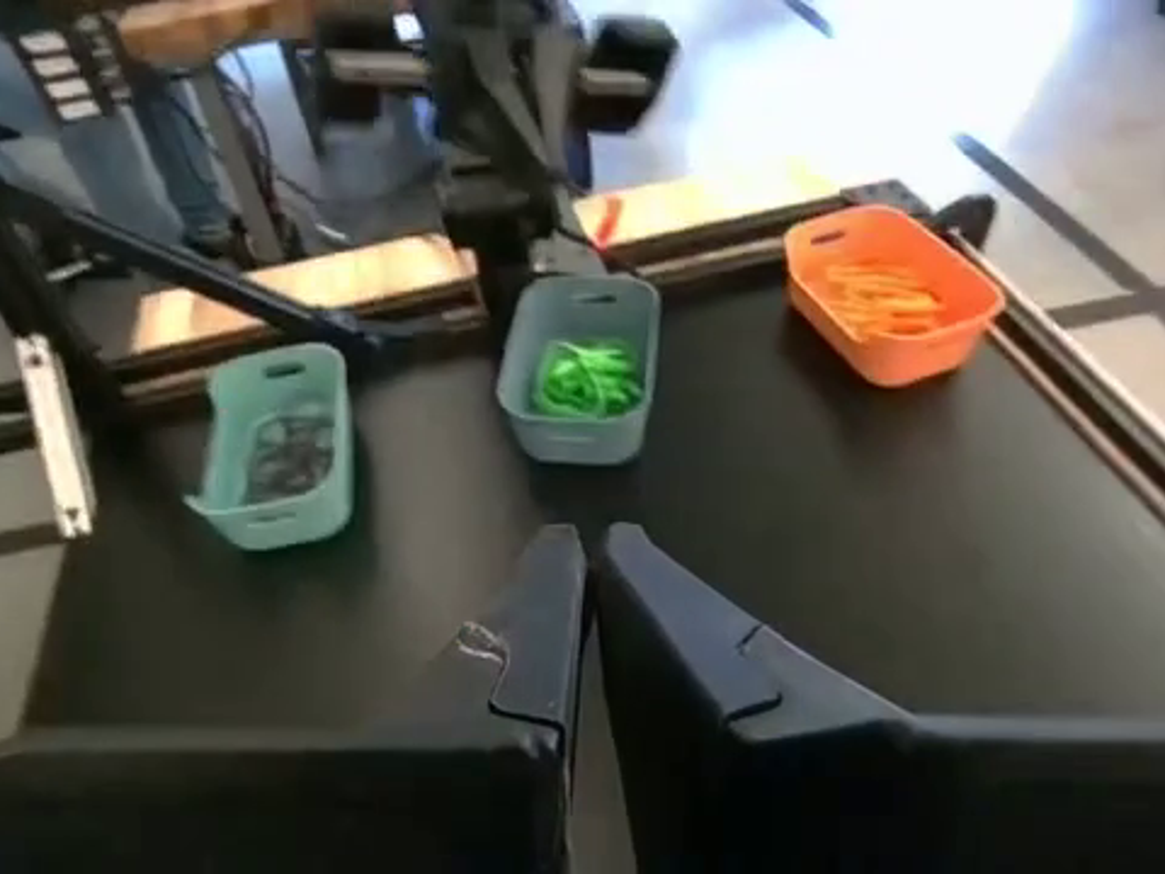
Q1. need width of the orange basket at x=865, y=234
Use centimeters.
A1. 16.6 cm.

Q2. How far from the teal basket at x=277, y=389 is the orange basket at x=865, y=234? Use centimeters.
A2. 49.6 cm.

